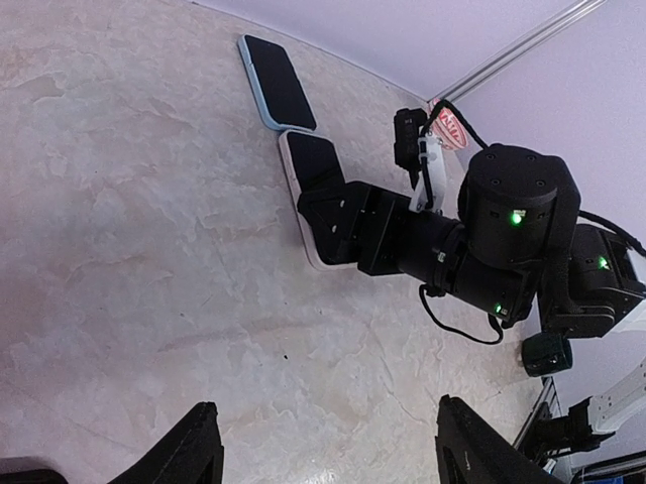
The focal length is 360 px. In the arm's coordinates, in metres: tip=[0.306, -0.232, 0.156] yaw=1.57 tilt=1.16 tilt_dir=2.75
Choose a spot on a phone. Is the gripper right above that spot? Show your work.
Phone: at (281, 100)
Spot straight below the gripper: (173, 422)
Offset right in the picture ≈ 0.049 m
Offset up in the picture ≈ 0.330 m
Picture right, in the arm's axes = (cos(yaw), sin(yaw)) = (cos(1.57), sin(1.57)) = (0.001, 1.000)
Picture up, in the arm's axes = (-sin(yaw), cos(yaw)) = (-1.000, 0.001)
Move = offset right · picture right + offset up · picture up = 0.049 · (0.001, 1.000) + 0.330 · (-1.000, 0.001) = (-0.330, 0.049) m
Target = tip + move = (0.306, -0.232) + (-0.330, 0.049) = (-0.024, -0.183) m
Distance to move = √((-0.330)² + 0.049²) = 0.334 m
Lined up (within 0.02 m)? 0.334 ≥ 0.02, so no
